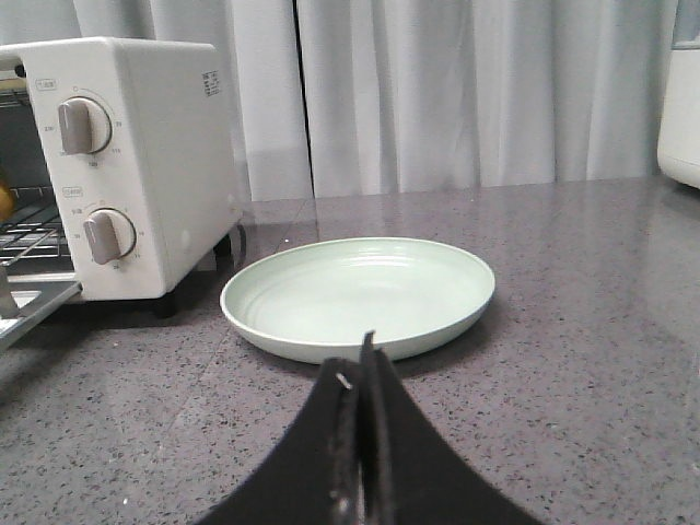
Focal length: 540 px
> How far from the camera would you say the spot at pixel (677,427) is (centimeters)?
25.9 centimeters
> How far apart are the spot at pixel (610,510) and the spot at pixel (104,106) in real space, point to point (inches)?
13.9 inches
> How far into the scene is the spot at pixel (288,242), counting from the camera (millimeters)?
594 millimeters
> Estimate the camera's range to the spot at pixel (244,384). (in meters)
0.325 meters
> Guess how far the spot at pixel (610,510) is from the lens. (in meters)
0.216 meters
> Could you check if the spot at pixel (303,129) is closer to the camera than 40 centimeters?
No
